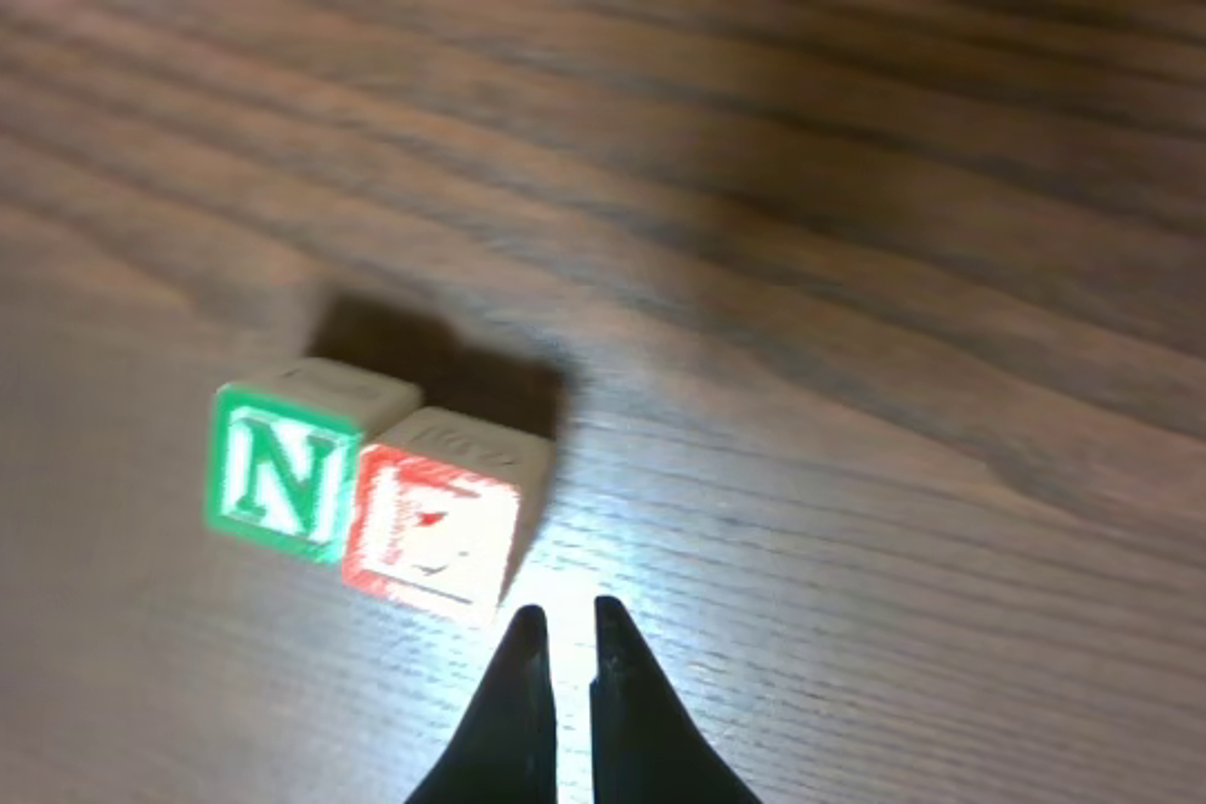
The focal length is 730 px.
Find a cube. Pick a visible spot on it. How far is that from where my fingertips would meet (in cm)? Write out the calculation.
Where the fingertips would meet: pixel (547, 664), depth ≈ 9.5 cm
Cube: pixel (300, 414), depth ≈ 13.2 cm
Ahead = object depth - fingertip depth = 13.2 - 9.5 = 3.7 cm
Right of the fingertips ≈ -4.5 cm
Down from the fingertips ≈ -3.2 cm
Straight-line distance = √(ahead² + right² + down²) = √(3.7² + (-4.5)² + (-3.2)²) = 6.6 cm
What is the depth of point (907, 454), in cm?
14.1
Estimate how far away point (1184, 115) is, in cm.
12.1
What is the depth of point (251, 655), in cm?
18.4
